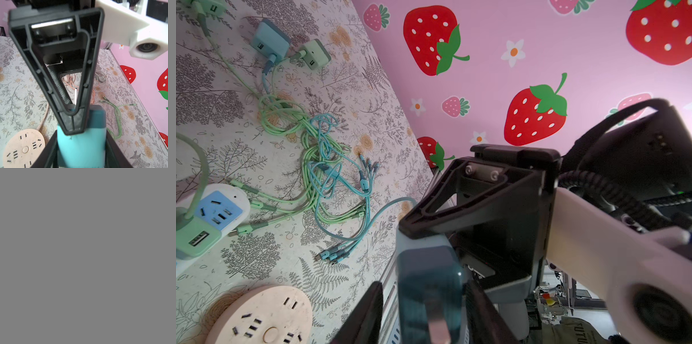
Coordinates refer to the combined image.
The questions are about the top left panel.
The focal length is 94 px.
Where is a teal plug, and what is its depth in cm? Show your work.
Pixel: (79, 150)
Edge pixels: (57, 136), (105, 136)
Span in pixels = 105 - 57 = 48 px
True span ≈ 4.0 cm
Depth = focal length × true span / span in pixels = 94 × 4.0 / 48 = 7.8 cm
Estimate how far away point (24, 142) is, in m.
0.264
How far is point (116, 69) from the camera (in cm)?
65.7
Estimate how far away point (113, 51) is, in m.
0.776
